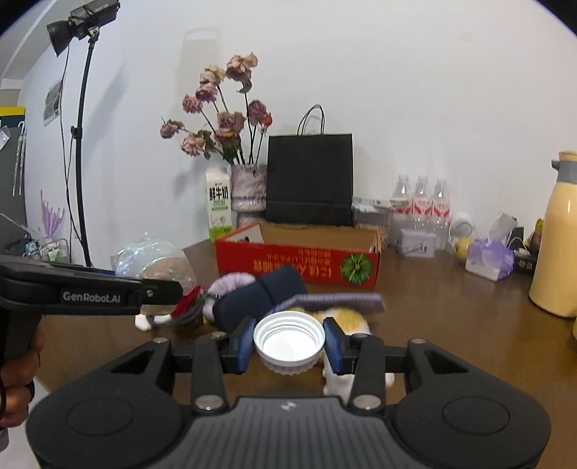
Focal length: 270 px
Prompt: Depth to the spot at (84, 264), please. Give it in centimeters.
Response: 136.9 cm.

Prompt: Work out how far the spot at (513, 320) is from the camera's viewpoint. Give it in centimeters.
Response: 32.6 cm.

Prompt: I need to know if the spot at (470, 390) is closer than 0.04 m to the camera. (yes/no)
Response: No.

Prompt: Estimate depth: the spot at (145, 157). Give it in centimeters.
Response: 101.5 cm.

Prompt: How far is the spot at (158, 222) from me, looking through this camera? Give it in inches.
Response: 42.7 in.

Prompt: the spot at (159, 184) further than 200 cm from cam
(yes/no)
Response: No.

